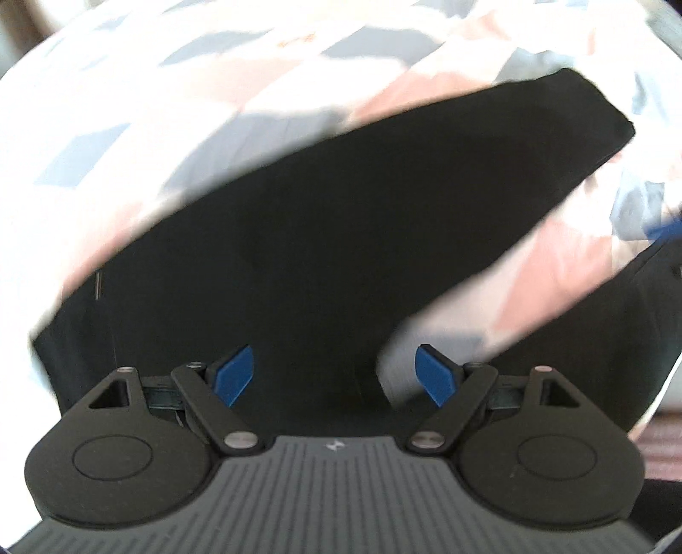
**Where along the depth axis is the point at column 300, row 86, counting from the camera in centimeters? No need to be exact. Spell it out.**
thirty-three centimetres

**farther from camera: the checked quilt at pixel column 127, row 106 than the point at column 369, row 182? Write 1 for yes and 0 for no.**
1

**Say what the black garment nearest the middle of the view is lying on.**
It is lying on a patterned bedspread in white, pink and grey.

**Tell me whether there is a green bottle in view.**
No, there isn't.

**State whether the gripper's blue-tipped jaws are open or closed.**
Open

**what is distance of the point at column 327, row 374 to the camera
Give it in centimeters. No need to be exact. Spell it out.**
twenty-one centimetres

